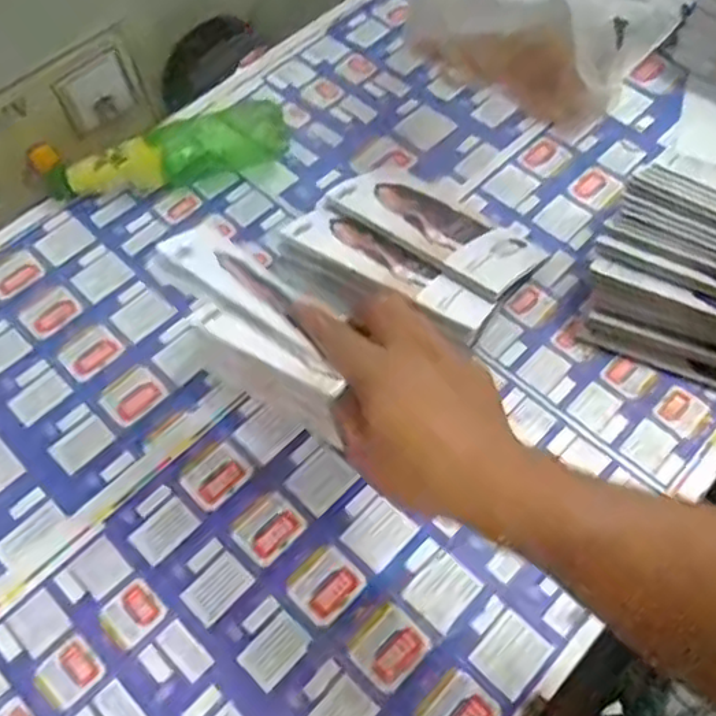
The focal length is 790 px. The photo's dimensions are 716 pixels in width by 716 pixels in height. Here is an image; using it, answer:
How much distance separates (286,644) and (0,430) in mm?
280

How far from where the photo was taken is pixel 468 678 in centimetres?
50.9

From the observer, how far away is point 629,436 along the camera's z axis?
58.7cm

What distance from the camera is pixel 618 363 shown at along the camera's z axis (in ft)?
2.01

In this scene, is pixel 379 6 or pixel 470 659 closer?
pixel 470 659

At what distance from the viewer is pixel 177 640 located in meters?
0.54

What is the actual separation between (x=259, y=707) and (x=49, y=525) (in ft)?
0.65

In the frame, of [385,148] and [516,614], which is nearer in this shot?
[516,614]

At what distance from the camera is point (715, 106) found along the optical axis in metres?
0.76

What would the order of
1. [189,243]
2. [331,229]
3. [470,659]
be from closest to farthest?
[189,243] → [470,659] → [331,229]

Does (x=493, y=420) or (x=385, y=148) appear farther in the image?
(x=385, y=148)

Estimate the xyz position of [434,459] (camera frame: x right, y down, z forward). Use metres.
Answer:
(0.038, 0.050, 0.392)

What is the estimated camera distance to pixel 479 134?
75.1 cm

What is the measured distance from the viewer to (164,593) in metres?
0.56

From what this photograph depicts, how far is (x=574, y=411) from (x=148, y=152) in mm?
438

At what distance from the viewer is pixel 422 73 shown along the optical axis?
31.63 inches

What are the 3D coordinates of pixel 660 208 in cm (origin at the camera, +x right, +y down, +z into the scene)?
(24.6, -12.1, 61.8)

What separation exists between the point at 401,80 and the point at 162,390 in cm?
40.5

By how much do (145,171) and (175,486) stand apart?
299 mm

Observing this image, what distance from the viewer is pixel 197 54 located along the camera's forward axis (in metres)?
0.80

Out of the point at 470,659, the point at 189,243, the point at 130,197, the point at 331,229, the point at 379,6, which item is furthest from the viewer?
the point at 379,6

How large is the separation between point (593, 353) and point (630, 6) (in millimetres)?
299

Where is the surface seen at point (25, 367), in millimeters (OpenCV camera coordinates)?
(-267, 7, 663)
